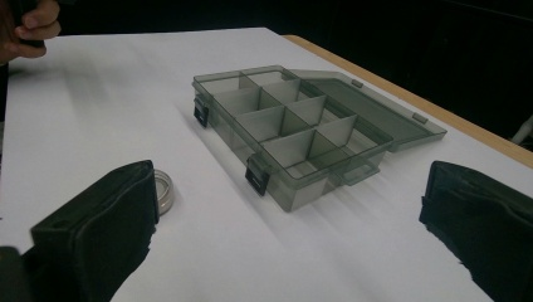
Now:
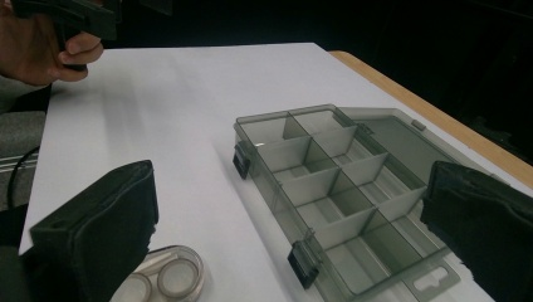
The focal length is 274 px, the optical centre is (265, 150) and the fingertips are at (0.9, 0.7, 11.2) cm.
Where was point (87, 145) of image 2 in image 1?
[54, 112]
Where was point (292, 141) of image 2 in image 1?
[244, 91]
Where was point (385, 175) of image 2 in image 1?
[327, 117]
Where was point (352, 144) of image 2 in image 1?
[299, 95]
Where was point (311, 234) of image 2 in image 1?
[261, 148]
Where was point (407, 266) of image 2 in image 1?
[339, 161]
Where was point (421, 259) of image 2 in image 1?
[349, 157]
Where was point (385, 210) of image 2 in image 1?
[324, 135]
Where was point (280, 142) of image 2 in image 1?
[234, 92]
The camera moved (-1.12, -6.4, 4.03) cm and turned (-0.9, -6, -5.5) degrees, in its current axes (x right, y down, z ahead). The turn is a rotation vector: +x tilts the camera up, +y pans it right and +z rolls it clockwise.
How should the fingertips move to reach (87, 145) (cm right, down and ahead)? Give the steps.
Match in image 1: (54, 112)
Lens distortion: small
Corrected for the turn = (54, 112) rotated by (0.9, 6, 5.5) degrees = (100, 93)
Parallax in y = 93 - 145 = -52 px
Pixels from centre = 93 - 150 = -57 px
Depth = (focal length * move down - pixels from centre * move ahead) / parallax = (274 * (-6.4) - (-57) * 4.03) / (-52) = (-1753.6 - (-229.71)) / (-52) = -1523.89 / (-52) = 29.3 cm
Right of the camera ~ -19.3 cm
Down from the camera ~ -0.6 cm
From the fingertips = (right, down, depth) - fingertips = (-19.3, -0.6, 29.3) - (0.9, 0.7, 11.2) = (-20.2, -1.3, 18.1) cm
Between the fingers? no
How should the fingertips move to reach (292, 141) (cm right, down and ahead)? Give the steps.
Match in image 1: (244, 91)
Lens distortion: small
Corrected for the turn = (244, 91) rotated by (0.9, 6, 5.5) degrees = (279, 86)
Parallax in y = 86 - 141 = -55 px
Pixels from centre = 86 - 150 = -64 px
Depth = (focal length * move down - pixels from centre * move ahead) / parallax = (274 * (-6.4) - (-64) * 4.03) / (-55) = (-1753.6 - (-257.92)) / (-55) = -1495.68 / (-55) = 27.2 cm
Right of the camera = (x - centre x) * depth / focal length = (292 - 265) * 27.2 / 274 = 2.7 cm
Down from the camera = (y - centre y) * depth / focal length = (141 - 150) * 27.2 / 274 = -0.9 cm
From the fingertips = (right, down, depth) - fingertips = (2.7, -0.9, 27.2) - (0.9, 0.7, 11.2) = (1.8, -1.6, 16.0) cm
Between the fingers? no
